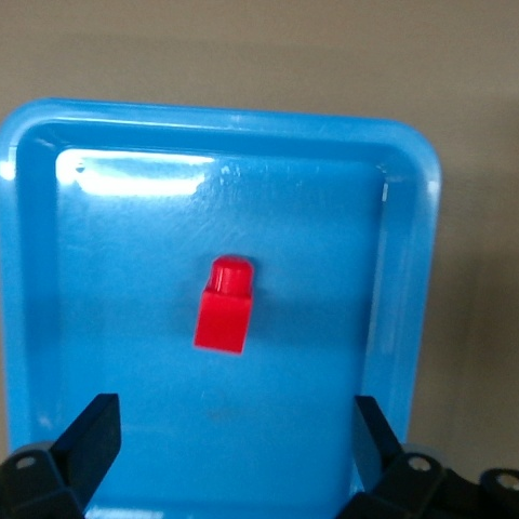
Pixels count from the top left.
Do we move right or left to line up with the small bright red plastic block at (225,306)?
Left.
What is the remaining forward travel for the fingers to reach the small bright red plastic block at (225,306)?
The small bright red plastic block at (225,306): 9.8 cm.
